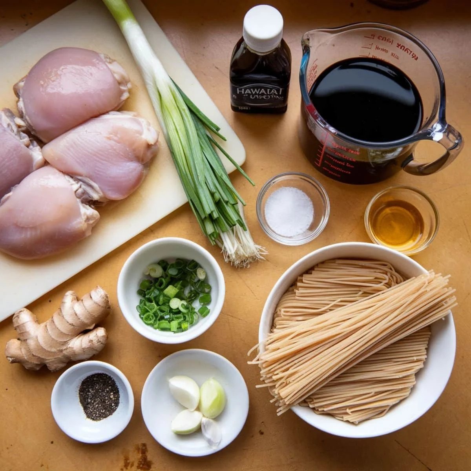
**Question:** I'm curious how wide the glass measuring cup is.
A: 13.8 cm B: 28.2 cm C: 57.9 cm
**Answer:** A: 13.8 cm

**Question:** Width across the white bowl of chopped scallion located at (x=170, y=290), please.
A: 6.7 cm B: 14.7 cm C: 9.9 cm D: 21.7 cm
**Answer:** C: 9.9 cm

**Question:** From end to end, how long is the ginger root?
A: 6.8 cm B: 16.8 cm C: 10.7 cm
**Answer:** C: 10.7 cm

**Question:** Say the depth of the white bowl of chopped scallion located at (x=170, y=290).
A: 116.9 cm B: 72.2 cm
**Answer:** B: 72.2 cm

